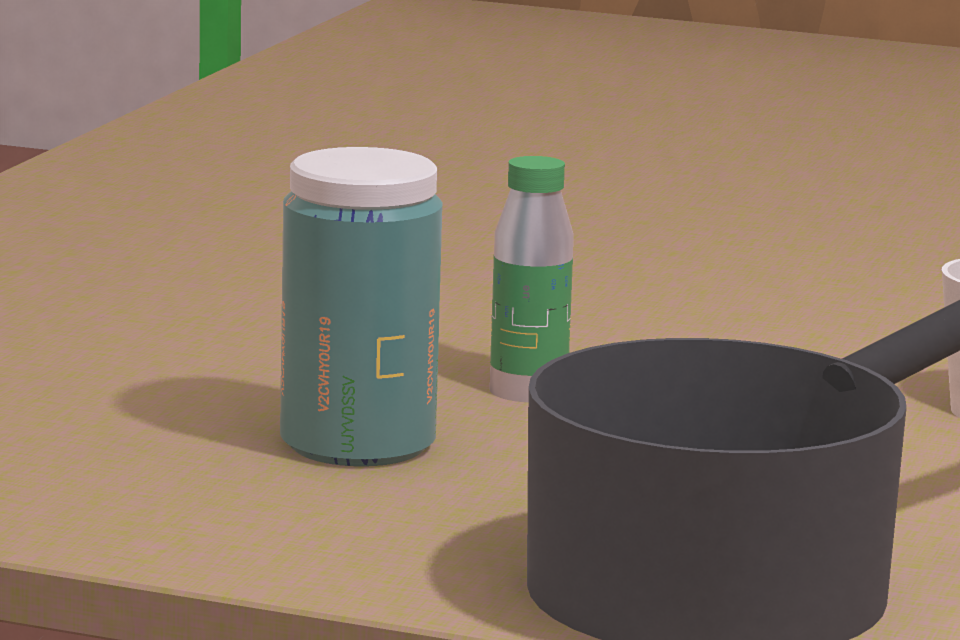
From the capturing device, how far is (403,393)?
1660mm

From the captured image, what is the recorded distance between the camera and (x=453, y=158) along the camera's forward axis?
2.307 metres

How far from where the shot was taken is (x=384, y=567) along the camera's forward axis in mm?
1533

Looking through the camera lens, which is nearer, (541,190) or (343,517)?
(343,517)

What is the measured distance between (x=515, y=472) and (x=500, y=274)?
14.3 centimetres

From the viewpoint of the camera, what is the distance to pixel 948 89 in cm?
257.4

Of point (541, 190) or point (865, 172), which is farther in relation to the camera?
point (865, 172)

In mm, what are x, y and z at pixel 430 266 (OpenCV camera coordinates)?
(-25, -27, 1655)

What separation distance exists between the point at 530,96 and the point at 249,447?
0.859m

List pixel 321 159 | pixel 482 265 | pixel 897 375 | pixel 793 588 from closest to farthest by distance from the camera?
pixel 793 588 → pixel 897 375 → pixel 321 159 → pixel 482 265

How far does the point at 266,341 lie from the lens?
1872mm

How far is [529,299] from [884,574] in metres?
0.344

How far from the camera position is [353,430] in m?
1.658

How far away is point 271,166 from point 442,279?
0.298 metres

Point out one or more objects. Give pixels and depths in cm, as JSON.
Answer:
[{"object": "bottle", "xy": [530, 276], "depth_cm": 175.9}, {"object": "jar", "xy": [360, 306], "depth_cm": 163.9}]

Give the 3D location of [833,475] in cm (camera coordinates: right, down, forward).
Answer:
(15.2, 6.7, 142.7)

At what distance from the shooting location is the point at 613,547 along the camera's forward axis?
1.439 meters

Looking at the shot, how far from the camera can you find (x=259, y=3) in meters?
5.410
